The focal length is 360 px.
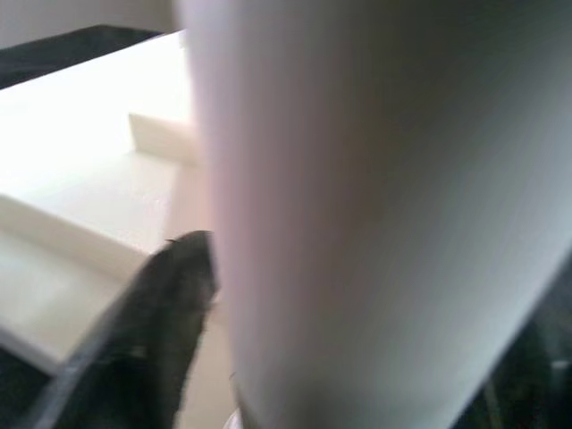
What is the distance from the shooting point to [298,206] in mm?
50

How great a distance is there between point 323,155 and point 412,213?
1.4cm

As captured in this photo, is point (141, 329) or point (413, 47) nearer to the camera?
point (413, 47)

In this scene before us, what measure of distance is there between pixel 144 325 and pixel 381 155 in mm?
48

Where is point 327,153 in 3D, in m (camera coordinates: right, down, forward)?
(0.005, -0.007, 0.045)

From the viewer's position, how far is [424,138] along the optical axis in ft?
0.141

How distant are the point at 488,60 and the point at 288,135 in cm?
2.4

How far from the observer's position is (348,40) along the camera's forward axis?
0.128 ft

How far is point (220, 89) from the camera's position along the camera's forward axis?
5.0 centimetres

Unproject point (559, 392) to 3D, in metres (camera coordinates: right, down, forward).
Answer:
(0.043, 0.028, 0.057)

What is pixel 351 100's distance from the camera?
42 mm

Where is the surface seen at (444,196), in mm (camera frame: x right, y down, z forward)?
(20, -2, 46)

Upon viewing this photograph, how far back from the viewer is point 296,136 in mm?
46

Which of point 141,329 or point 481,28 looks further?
point 141,329

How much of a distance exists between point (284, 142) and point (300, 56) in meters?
0.011

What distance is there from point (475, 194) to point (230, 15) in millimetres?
38

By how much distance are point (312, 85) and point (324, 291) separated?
30mm

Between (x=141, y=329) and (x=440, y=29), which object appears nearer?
(x=440, y=29)

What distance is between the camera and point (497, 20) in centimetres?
3.8

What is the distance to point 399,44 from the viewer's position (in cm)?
3.9

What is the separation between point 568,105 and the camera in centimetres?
4.3
